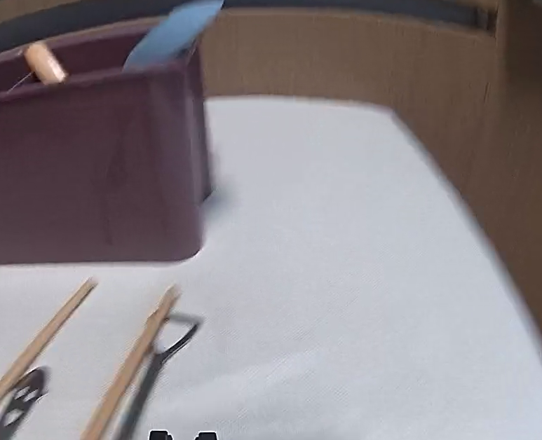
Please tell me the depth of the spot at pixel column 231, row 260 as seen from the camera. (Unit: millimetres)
218
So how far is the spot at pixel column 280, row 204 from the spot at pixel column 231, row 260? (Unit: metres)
0.057
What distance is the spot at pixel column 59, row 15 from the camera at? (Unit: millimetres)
313
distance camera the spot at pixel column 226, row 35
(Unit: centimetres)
34.6
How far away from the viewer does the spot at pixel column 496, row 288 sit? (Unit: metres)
0.212
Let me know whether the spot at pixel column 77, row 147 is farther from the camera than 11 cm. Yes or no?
yes
